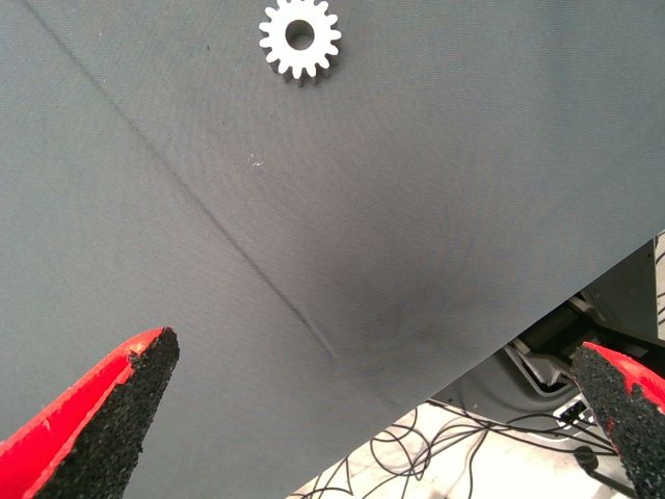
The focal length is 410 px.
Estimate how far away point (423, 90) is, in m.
0.235
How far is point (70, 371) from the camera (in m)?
0.257
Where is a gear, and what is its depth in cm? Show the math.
Pixel: (298, 46)
Opposite edges: (260, 43), (338, 43)
Span in the image = 338 - 260 = 78 px
Physical span ≈ 4.1 cm
Depth = focal length * physical span / span in the image = 410 * 4.1 / 78 = 21.6 cm
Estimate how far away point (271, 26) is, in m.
0.204
